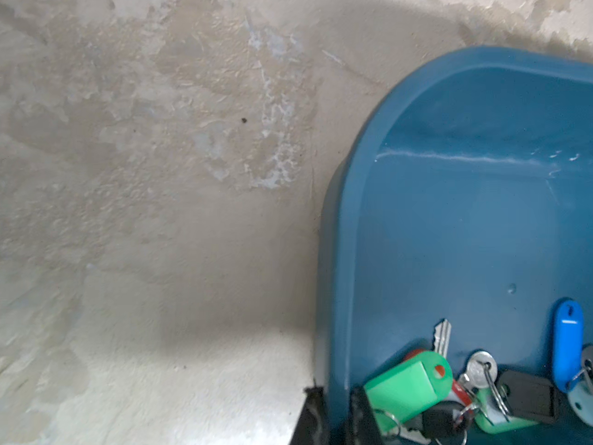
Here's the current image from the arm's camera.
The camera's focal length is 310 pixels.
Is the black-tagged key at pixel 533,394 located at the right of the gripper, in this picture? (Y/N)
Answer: Y.
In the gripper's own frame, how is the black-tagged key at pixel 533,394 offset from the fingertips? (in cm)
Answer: Right: 10.5cm; down: 6.5cm; forward: 4.9cm.
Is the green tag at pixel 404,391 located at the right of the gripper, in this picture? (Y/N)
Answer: Y.
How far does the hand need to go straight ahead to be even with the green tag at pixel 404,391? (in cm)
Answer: 3.6cm.
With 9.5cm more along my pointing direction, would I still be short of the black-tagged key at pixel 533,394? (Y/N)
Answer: N.
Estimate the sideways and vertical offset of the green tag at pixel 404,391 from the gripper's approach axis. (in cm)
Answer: Right: 3.0cm; down: 4.4cm.
